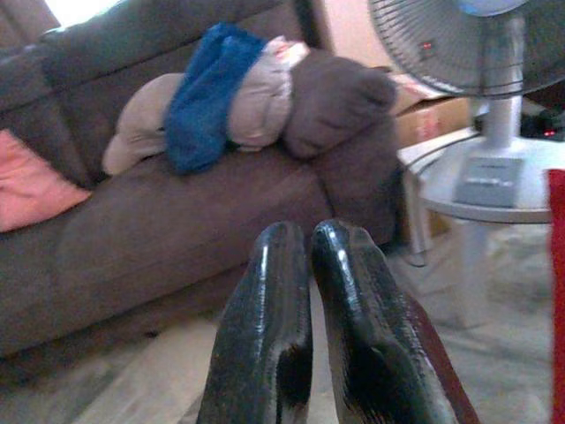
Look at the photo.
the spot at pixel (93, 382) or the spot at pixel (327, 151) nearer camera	the spot at pixel (327, 151)
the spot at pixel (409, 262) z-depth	106.5 centimetres
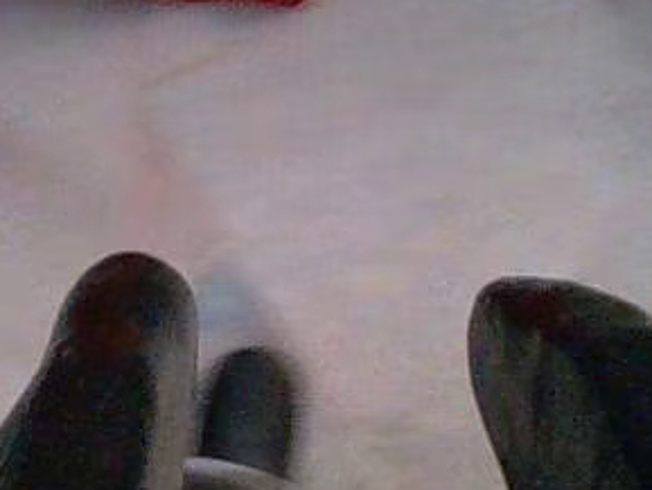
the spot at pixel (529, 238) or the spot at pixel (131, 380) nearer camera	the spot at pixel (131, 380)
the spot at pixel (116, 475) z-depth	6.1 centimetres
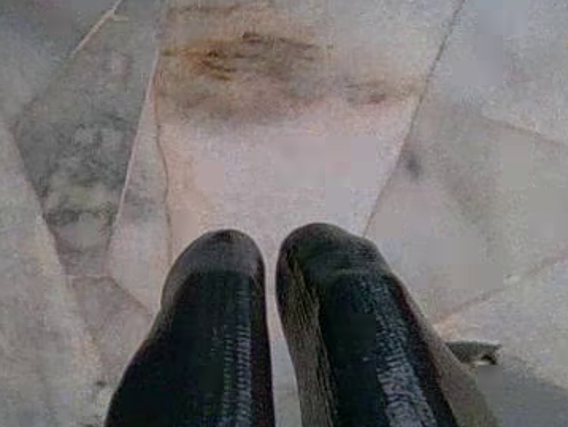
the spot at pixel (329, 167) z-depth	63.3 centimetres
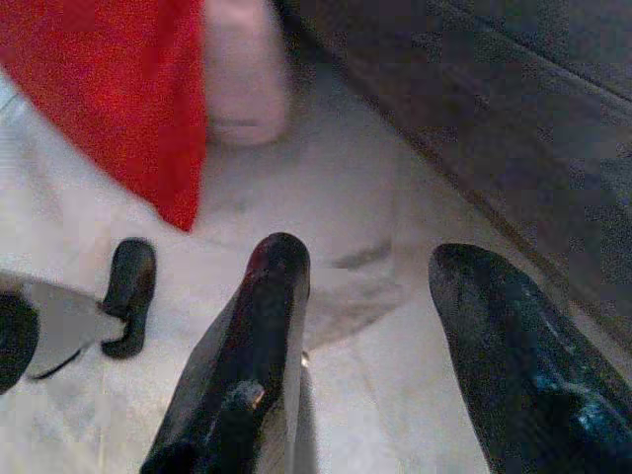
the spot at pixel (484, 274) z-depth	7.9 centimetres
